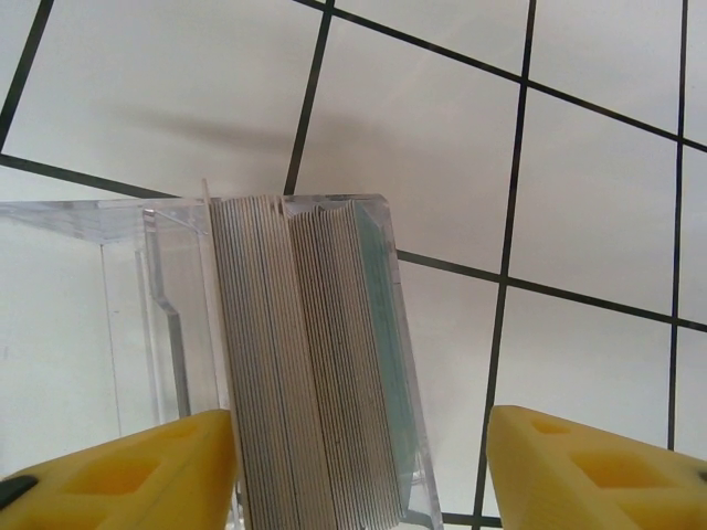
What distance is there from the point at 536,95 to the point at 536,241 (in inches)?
2.89

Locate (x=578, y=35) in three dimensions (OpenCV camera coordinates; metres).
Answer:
(0.118, -0.122, 0.226)

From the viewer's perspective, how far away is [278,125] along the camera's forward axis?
0.175 meters

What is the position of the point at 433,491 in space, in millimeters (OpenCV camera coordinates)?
(32, 88, 172)

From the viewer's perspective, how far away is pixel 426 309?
181mm

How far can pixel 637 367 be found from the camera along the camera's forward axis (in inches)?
8.15

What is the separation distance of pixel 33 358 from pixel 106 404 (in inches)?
1.08

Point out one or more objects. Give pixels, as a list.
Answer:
- credit cards (309, 364)
- clear case (166, 287)

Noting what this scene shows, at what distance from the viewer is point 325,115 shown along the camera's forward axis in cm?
18.1

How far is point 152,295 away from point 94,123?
0.066 meters

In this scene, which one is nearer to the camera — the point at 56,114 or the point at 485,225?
the point at 56,114

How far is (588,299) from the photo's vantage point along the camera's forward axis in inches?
8.06

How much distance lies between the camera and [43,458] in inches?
5.45

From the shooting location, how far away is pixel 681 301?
0.220 m

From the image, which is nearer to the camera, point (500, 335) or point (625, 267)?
point (500, 335)

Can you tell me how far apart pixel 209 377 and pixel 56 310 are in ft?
0.180

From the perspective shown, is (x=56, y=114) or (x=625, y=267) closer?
(x=56, y=114)

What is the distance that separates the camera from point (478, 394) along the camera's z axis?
0.182 metres
